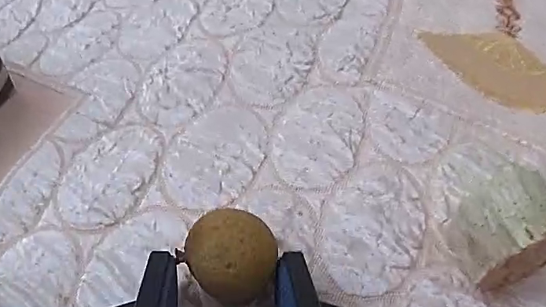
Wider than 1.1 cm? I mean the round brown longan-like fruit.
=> Yes.
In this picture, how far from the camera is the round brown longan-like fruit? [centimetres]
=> 11.1 cm.
